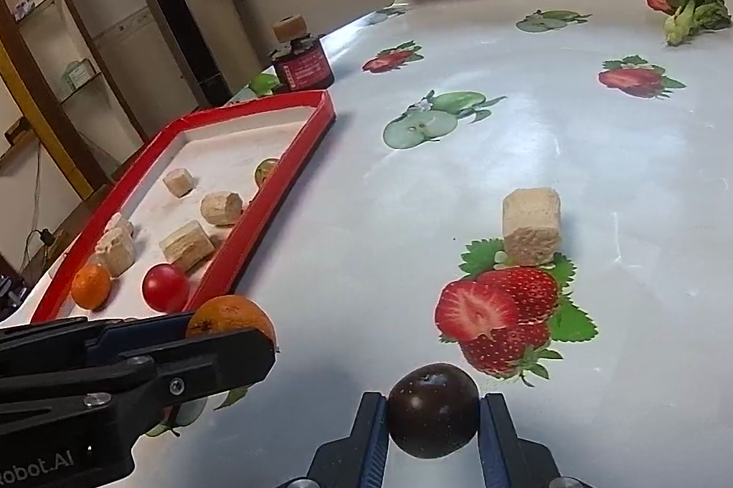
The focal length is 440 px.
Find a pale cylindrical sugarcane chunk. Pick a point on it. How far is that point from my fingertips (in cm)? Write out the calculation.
Where the fingertips would meet: pixel (433, 414), depth ≈ 12.9 cm
Pale cylindrical sugarcane chunk: pixel (531, 211), depth ≈ 19.9 cm
Ahead = object depth - fingertip depth = 19.9 - 12.9 = 7.0 cm
Right of the fingertips ≈ 4.6 cm
Down from the fingertips ≈ -7.4 cm
Total distance = √(ahead² + right² + down²) = √(7.0² + 4.6² + (-7.4)²) = 11.2 cm
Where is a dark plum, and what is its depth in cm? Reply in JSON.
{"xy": [432, 405], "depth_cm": 11.3}
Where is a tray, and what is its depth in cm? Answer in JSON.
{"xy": [221, 147], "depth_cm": 38.4}
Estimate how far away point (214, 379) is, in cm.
12.4
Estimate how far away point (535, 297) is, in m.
0.202
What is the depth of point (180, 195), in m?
0.341
